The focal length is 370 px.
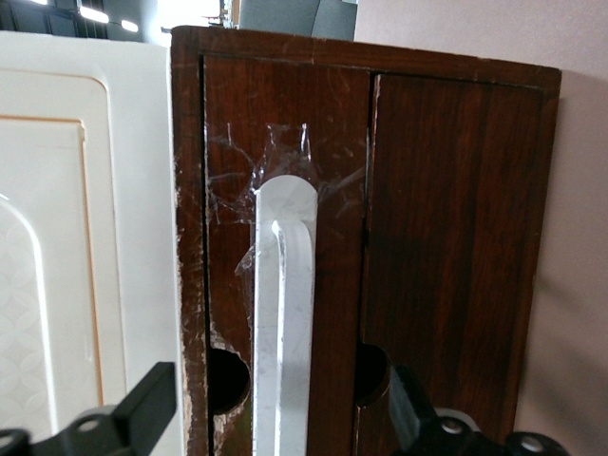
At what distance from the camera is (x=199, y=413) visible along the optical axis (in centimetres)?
19.3

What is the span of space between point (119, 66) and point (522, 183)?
212 mm

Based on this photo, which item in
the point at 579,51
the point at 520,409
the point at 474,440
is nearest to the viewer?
the point at 474,440

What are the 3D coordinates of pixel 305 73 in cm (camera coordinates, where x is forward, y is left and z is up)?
(16.8, 0.1, 7.3)

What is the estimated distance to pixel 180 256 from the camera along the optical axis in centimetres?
17.3

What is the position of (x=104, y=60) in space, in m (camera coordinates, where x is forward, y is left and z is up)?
(0.161, 0.089, 0.076)

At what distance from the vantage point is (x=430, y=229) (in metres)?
0.196

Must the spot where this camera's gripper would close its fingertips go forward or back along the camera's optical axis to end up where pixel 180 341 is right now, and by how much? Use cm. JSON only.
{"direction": "forward", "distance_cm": 2.0}

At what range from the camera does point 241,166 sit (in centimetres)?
17.1

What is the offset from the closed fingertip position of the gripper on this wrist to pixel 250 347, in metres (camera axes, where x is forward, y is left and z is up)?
(0.028, 0.017, -0.007)

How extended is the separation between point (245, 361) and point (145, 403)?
7.8cm

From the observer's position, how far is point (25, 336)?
0.175 meters

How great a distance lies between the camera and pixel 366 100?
0.176 meters

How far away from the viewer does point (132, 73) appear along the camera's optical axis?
16.4 cm

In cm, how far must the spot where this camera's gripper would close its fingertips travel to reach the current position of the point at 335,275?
5.0

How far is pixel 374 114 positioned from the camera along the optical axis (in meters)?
0.177

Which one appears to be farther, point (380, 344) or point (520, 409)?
point (520, 409)

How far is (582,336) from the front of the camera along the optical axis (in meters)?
0.194

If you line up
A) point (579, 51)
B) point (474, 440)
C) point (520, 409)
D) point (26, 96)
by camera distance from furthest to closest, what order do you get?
point (520, 409)
point (579, 51)
point (26, 96)
point (474, 440)

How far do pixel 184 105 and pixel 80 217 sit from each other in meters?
0.071

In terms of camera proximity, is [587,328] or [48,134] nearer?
[48,134]

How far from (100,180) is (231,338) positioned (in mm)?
98

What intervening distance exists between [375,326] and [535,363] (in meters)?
0.109

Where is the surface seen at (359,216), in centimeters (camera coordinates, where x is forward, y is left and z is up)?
(18.8, -2.7, 0.9)

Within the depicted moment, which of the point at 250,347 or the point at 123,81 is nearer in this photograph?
the point at 123,81

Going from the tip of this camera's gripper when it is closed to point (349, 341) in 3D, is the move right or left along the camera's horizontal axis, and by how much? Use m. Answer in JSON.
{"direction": "right", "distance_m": 0.035}
